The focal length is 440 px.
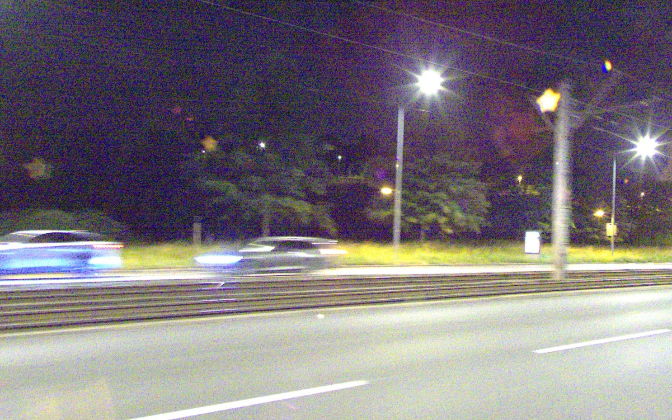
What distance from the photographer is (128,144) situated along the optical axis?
138ft

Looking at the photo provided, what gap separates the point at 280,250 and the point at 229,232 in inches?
1324

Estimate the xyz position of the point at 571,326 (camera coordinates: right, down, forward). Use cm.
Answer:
(377, 178, 683)

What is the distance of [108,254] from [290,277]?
7.12 meters

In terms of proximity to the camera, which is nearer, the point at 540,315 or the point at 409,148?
the point at 540,315

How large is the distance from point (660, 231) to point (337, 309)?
75.6m

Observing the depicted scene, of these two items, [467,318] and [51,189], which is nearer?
[467,318]

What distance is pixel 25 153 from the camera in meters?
58.1

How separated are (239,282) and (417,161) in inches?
1092

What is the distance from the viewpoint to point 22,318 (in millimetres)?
7673

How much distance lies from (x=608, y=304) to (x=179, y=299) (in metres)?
8.89

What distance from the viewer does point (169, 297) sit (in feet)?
29.6

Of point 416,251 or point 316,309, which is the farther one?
point 416,251

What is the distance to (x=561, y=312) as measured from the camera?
7.97 metres

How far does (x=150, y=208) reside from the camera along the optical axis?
40.6m

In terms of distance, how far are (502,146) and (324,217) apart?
76.2 feet

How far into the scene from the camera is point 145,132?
42.4m

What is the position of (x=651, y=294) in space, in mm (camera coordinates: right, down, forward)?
(7891, 2023, 10580)

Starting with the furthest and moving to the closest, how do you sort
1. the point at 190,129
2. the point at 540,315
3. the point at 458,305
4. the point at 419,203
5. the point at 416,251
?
the point at 190,129
the point at 419,203
the point at 416,251
the point at 458,305
the point at 540,315

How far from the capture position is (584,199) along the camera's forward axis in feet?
195

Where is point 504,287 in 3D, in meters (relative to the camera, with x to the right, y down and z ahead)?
(4.40, 1.94, 11.29)

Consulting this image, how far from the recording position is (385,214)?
45757 mm

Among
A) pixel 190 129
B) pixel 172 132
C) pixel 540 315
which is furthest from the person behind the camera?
pixel 190 129
